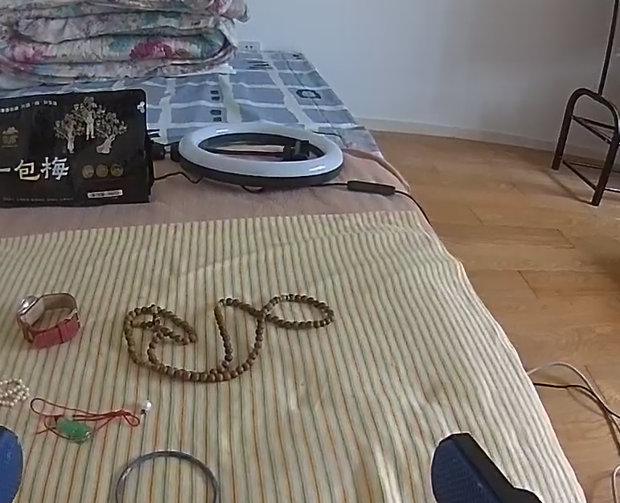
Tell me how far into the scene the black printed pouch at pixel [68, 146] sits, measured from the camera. ~580mm
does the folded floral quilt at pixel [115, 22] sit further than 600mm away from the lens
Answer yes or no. yes
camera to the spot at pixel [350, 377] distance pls ~408mm
